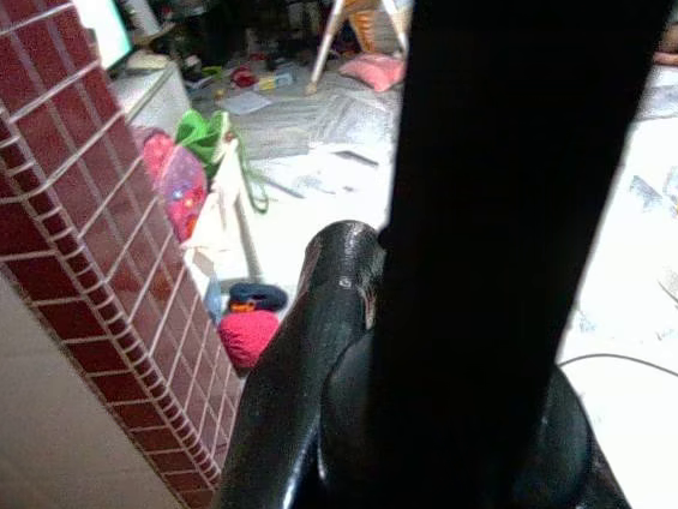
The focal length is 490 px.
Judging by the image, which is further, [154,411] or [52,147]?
[154,411]

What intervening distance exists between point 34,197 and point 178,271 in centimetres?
23.3

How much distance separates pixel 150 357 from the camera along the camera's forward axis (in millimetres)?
500

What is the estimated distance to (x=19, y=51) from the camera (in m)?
0.36

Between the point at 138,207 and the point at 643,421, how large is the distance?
34.59 inches

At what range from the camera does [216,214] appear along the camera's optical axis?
0.88 meters

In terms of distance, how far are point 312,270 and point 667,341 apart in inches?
42.89

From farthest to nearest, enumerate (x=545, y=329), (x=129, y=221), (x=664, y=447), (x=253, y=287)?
(x=253, y=287) → (x=664, y=447) → (x=129, y=221) → (x=545, y=329)

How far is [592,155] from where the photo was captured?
4.6cm

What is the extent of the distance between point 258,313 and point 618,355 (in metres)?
0.74

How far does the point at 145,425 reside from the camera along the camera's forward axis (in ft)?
1.80

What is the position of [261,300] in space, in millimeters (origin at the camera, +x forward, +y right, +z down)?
(1154, -181, 106)

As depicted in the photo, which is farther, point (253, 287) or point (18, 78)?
point (253, 287)

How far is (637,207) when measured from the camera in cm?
125.0

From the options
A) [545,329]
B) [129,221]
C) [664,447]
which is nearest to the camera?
[545,329]

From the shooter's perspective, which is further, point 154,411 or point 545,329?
point 154,411

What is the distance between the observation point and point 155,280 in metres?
0.53

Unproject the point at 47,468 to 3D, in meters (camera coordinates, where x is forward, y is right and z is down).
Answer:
(0.636, -0.364, 0.268)

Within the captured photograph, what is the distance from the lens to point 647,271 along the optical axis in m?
1.08

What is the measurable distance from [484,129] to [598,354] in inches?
41.53

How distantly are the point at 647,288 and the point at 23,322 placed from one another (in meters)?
1.12

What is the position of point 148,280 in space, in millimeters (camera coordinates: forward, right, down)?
(512, -196, 26)

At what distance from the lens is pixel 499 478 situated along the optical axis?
0.05 metres
